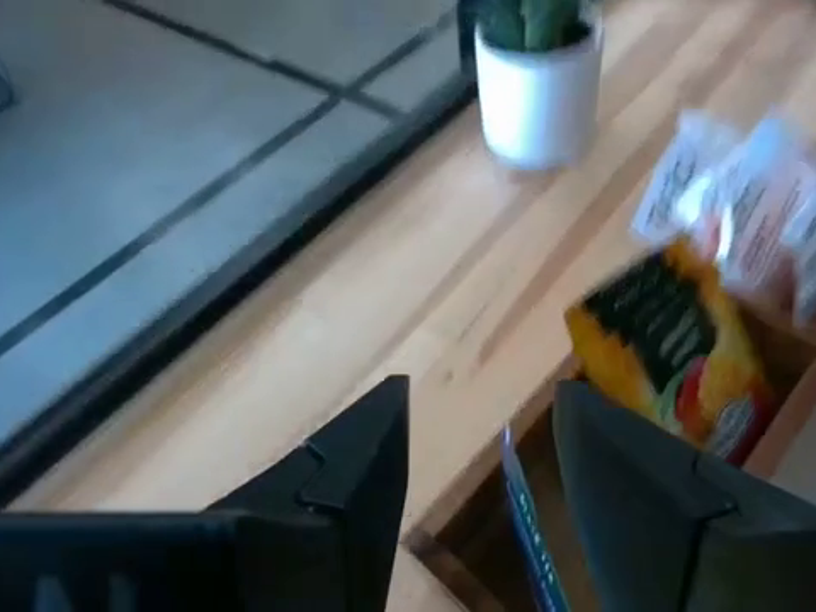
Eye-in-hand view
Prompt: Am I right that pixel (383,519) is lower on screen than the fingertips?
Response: Yes

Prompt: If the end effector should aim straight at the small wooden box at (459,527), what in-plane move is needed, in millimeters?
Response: 4 millimeters left and 89 millimeters down

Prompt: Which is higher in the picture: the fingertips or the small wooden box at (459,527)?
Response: The fingertips

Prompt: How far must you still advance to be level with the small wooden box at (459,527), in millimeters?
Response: Approximately 67 millimeters

